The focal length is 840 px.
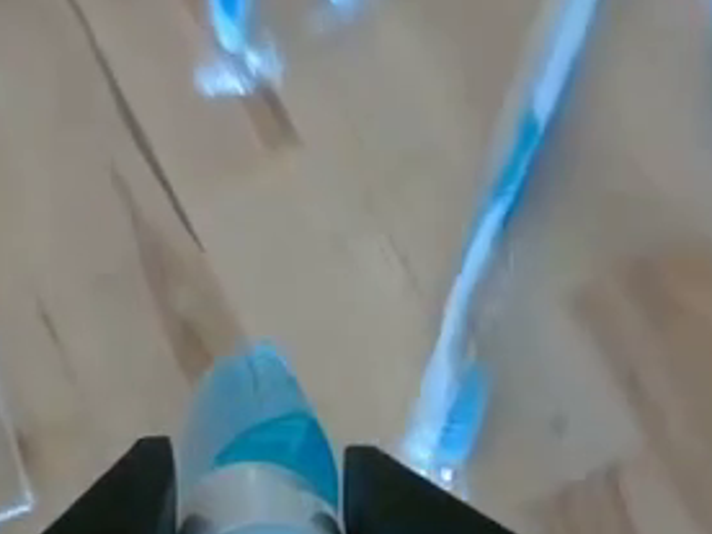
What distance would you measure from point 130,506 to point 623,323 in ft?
0.69

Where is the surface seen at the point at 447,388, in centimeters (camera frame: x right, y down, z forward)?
(2.6, 3.7, 25.9)

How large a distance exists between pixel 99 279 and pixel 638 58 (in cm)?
17.8

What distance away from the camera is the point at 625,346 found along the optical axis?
265 mm

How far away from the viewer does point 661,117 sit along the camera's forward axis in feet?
0.90

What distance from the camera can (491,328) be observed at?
265 millimetres

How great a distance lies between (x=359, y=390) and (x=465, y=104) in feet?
0.31

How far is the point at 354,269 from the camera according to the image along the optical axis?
0.27m

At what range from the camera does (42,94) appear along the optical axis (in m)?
0.27

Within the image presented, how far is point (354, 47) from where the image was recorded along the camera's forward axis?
10.94 inches

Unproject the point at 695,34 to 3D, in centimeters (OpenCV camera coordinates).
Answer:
(9.7, -6.8, 27.8)

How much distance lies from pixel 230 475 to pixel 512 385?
17.0 centimetres

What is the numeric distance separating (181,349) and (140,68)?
95 millimetres

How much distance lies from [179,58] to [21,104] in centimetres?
5.6

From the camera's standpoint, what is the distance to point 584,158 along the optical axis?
27.3cm

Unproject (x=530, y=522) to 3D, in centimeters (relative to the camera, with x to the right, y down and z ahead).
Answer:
(5.0, 7.6, 25.6)

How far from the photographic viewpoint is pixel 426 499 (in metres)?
0.09

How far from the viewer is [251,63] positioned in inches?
10.89
